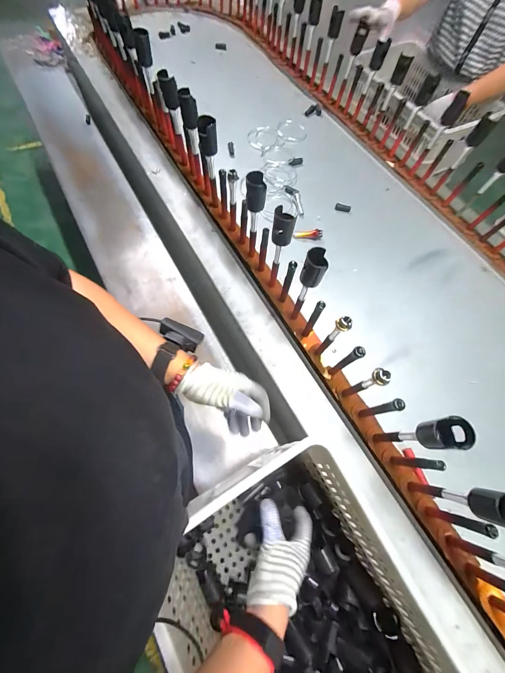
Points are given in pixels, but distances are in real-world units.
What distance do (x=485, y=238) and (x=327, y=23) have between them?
36.29 inches

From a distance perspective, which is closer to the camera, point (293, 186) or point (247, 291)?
point (247, 291)

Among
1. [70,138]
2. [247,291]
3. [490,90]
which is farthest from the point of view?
[70,138]

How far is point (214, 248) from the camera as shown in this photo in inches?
30.09

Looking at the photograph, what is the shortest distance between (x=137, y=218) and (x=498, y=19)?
1427 mm

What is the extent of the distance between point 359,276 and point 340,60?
2.769 feet

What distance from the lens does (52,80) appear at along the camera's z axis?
4.442ft

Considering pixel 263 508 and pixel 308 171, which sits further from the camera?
pixel 308 171

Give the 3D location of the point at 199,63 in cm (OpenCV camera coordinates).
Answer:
(-23.5, -122.0, 119.9)

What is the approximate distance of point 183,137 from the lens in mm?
778

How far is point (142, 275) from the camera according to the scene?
945 mm

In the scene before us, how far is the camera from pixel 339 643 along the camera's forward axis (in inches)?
21.71

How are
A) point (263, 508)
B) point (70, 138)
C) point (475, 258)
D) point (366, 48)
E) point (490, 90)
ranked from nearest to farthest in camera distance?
point (263, 508) < point (475, 258) < point (366, 48) < point (490, 90) < point (70, 138)

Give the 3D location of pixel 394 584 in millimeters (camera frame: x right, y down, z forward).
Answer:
(239, 419, 452)

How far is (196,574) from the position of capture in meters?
0.586

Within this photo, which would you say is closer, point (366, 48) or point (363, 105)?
point (366, 48)

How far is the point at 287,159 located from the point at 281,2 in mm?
738

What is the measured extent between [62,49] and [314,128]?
1.468 m

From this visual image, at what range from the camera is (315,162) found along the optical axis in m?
0.957

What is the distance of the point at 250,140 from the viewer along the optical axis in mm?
1013

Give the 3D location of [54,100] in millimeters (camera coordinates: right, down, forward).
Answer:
(-991, -1181, 1341)

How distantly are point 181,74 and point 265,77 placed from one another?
40.4 cm

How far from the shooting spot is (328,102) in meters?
1.074
